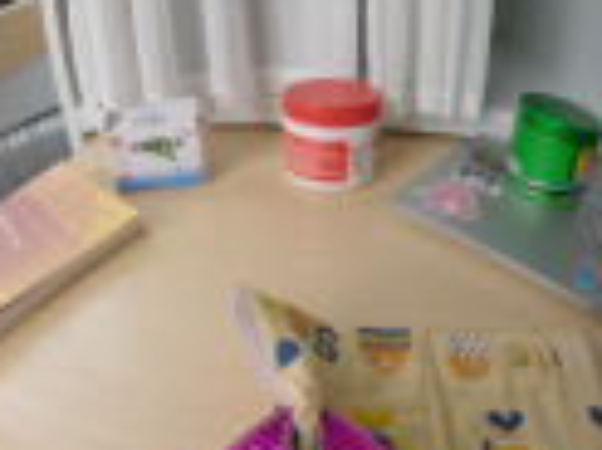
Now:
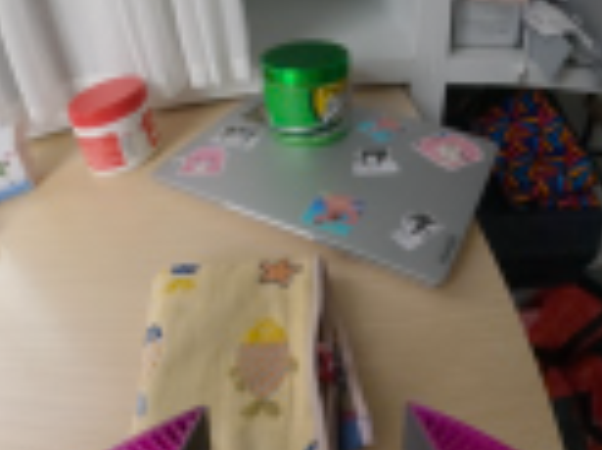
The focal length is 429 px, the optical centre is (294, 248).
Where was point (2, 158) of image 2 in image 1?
[174, 136]
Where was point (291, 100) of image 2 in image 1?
[548, 154]
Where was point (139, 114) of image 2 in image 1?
[374, 128]
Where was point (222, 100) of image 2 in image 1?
[438, 135]
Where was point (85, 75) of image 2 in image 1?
[284, 67]
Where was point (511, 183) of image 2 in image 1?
out of view
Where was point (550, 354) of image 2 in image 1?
out of view
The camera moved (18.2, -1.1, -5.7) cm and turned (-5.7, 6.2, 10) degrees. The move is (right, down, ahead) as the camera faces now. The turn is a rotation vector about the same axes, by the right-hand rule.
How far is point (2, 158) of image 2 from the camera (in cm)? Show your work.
In image 1: (174, 136)
Lens distortion: too large to triangulate
Estimated depth ≈ 43.3 cm
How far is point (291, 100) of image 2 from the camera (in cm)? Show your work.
In image 1: (548, 154)
Lens distortion: too large to triangulate
Estimated depth ≈ 40.3 cm
